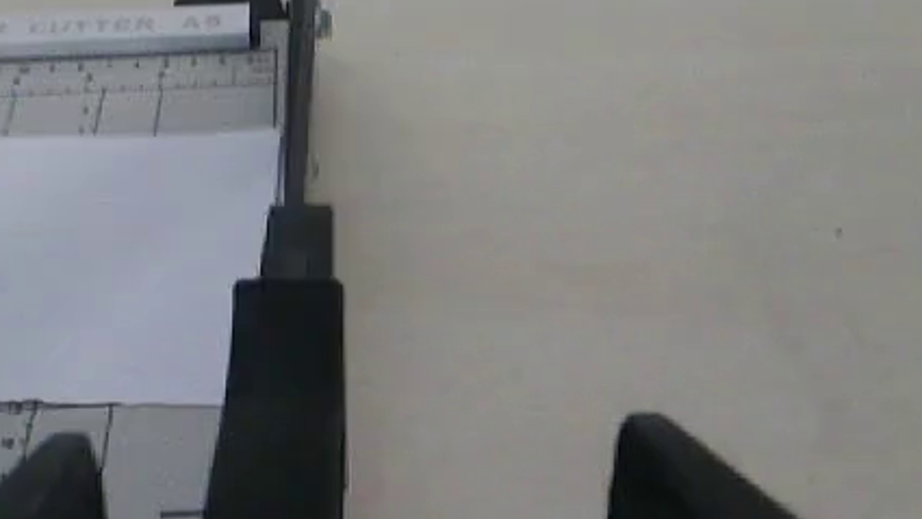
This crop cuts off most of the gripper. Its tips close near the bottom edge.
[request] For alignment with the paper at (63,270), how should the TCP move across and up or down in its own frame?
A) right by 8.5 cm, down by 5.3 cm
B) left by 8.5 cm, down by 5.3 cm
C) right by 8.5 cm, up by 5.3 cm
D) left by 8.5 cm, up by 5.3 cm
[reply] B
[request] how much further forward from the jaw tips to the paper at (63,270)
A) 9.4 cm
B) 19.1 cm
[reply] B
